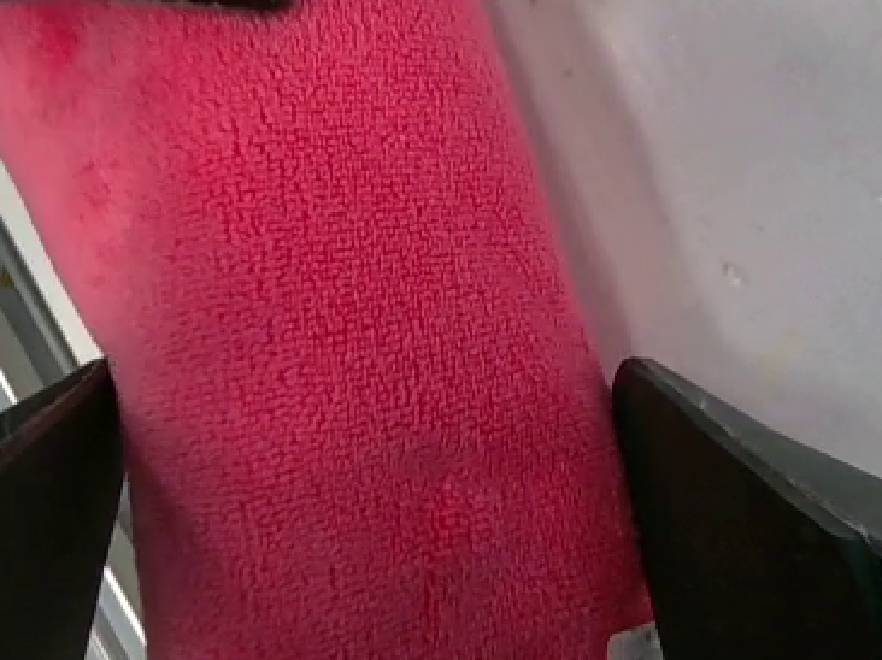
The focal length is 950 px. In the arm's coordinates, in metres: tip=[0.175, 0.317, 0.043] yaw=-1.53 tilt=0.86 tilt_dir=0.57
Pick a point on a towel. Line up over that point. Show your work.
Towel: at (290, 208)
Spot straight below the gripper: (372, 379)
Error right in the picture ≈ 0.002 m
Error up in the picture ≈ 0.029 m
Picture right, in the arm's axes = (cos(yaw), sin(yaw)) = (cos(-1.53), sin(-1.53)) = (0.041, -0.999)
Picture up, in the arm's axes = (-sin(yaw), cos(yaw)) = (0.999, 0.041)
Move = error right * picture right + error up * picture up = 0.002 * (0.041, -0.999) + 0.029 * (0.999, 0.041) = (0.029, -0.001) m
Target = tip + move = (0.175, 0.317) + (0.029, -0.001) = (0.204, 0.316) m
Distance to move = sqrt(0.029^2 + (-0.001)^2) = 0.029 m
Lined up before the move (within 0.02 m)? 0.029 >= 0.02, so no
